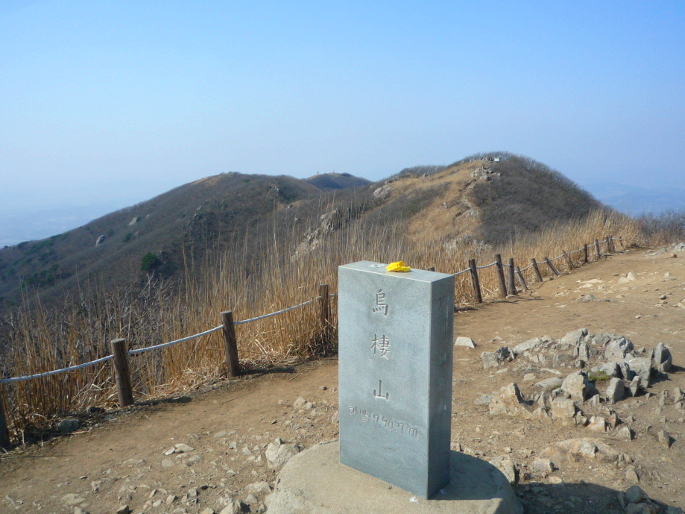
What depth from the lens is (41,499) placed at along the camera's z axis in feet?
10.0

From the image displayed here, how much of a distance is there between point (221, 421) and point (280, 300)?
2.12 m

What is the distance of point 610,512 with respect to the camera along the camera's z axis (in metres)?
2.57

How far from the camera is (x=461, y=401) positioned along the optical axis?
4.20 m

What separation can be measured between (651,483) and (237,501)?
2391mm

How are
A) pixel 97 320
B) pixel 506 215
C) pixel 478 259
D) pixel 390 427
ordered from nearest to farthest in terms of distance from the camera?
pixel 390 427 → pixel 97 320 → pixel 478 259 → pixel 506 215

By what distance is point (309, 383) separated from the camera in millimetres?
4960

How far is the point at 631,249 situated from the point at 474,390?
1255 centimetres

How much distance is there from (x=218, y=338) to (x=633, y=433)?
12.8 ft

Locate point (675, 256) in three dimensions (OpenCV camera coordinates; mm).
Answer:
(7612, -18, 11059)

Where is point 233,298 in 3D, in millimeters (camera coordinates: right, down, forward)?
(-1299, 497, 5686)

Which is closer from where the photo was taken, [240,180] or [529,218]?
[529,218]

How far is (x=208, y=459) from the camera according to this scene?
136 inches

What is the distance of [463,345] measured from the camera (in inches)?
227

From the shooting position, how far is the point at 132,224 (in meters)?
33.6

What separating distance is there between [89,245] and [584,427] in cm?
3445

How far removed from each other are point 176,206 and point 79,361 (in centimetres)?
3243

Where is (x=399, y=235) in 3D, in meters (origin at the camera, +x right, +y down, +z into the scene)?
(1.04, -0.39, 8.71)

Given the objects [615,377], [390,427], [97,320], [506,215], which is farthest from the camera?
[506,215]

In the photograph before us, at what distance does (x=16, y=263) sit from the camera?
77.1 feet

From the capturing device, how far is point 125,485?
3.16 m

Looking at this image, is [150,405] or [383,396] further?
[150,405]

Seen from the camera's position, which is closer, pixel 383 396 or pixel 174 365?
pixel 383 396
